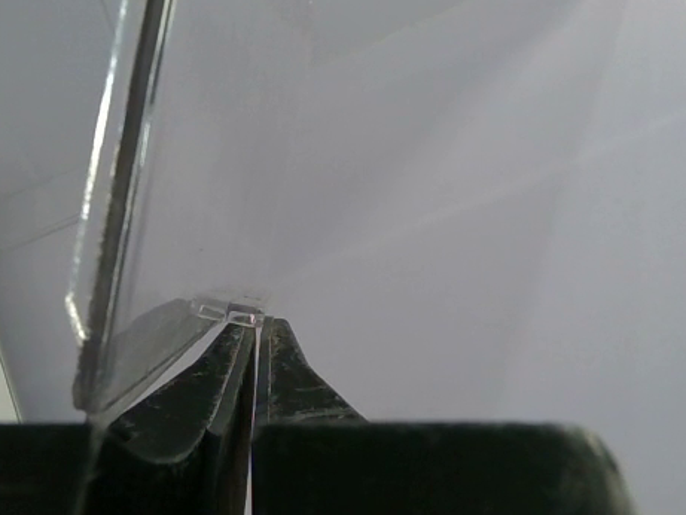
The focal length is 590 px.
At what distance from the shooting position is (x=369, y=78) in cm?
76.4

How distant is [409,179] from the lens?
74.2 centimetres

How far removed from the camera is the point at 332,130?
75.5 centimetres

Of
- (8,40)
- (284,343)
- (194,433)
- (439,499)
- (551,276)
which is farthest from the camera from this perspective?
(551,276)

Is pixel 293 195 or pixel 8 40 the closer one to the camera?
pixel 8 40

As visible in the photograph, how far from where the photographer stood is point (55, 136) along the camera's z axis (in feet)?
2.129

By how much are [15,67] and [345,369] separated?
478 mm

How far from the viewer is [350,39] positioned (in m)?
0.737

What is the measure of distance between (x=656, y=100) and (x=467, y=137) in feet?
0.755

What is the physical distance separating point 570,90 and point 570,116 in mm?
35

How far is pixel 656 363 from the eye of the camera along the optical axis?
0.700m

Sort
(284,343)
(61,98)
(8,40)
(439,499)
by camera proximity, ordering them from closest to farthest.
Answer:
(439,499)
(284,343)
(8,40)
(61,98)

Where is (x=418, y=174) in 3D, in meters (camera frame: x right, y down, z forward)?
(0.093, -0.103, 0.743)

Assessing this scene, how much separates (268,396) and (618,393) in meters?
0.699

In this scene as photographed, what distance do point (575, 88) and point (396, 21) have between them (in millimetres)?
236

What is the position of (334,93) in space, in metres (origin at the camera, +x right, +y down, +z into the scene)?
(-0.013, -0.213, 0.762)

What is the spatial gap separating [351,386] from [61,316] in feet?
1.246

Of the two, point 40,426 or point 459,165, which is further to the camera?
point 459,165

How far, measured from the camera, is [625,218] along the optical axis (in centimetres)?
73.0

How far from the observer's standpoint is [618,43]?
76.6 centimetres

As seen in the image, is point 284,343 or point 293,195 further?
point 293,195

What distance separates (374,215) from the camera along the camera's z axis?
73.7cm

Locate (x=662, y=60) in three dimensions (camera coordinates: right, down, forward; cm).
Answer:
(39.1, -24.2, 76.2)
